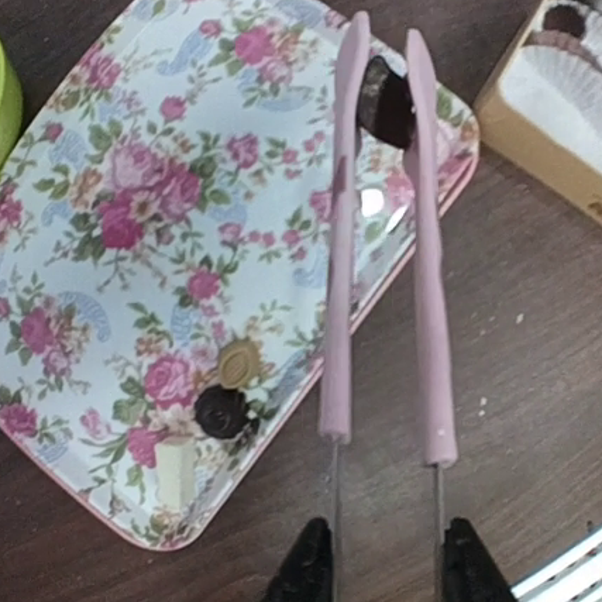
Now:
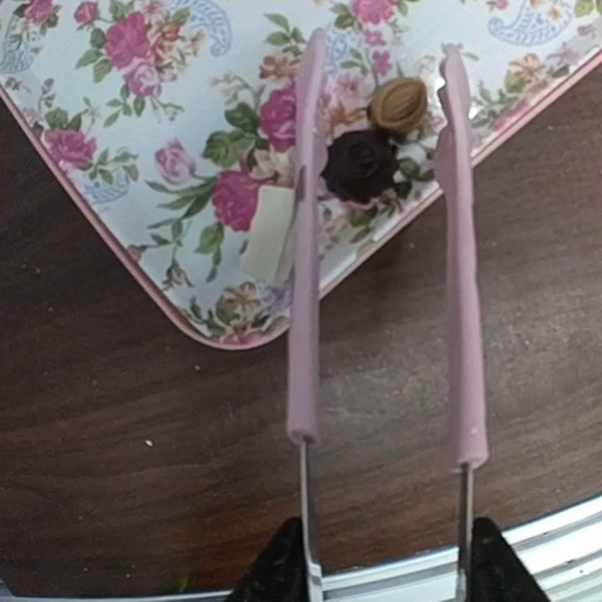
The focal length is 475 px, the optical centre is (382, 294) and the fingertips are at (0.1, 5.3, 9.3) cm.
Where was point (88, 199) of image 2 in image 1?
[42, 460]
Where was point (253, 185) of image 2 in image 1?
[152, 436]
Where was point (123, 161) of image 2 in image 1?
[59, 425]
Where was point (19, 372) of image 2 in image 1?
[20, 575]
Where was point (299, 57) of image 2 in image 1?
[160, 336]
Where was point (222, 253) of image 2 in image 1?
[144, 484]
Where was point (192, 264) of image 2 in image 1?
[126, 494]
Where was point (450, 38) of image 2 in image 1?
[265, 297]
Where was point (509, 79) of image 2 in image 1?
[318, 318]
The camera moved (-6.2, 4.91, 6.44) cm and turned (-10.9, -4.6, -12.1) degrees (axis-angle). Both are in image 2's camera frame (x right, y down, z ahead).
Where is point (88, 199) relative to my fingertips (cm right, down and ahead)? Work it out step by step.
Match in image 1: (42, 460)
Lens distortion: too large to triangulate
Depth by eye ~ 16.5 cm
Right of the camera ~ -11.9 cm
Down from the camera ~ -3.8 cm
Offset = (right, down, depth) - fingertips = (-11.9, -3.8, 16.5) - (0.1, 5.3, 9.3) = (-12.0, -9.1, 7.2) cm
Is that point where the fingertips would close? no
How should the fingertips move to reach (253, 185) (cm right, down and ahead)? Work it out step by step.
Match in image 1: (152, 436)
Lens distortion: too large to triangulate
Depth by eye ~ 18.1 cm
Right of the camera ~ -5.2 cm
Down from the camera ~ -4.3 cm
Offset = (right, down, depth) - fingertips = (-5.2, -4.3, 18.1) - (0.1, 5.3, 9.3) = (-5.3, -9.6, 8.8) cm
Is that point where the fingertips would close? no
